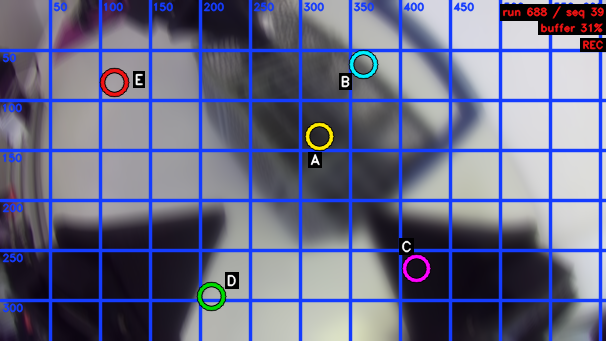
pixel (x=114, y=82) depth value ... 273 mm
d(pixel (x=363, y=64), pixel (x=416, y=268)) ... 206 mm
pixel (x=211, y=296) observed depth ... 204 mm
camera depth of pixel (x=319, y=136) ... 171 mm
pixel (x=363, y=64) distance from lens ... 215 mm
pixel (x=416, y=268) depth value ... 72 mm
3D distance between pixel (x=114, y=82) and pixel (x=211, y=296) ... 367 mm
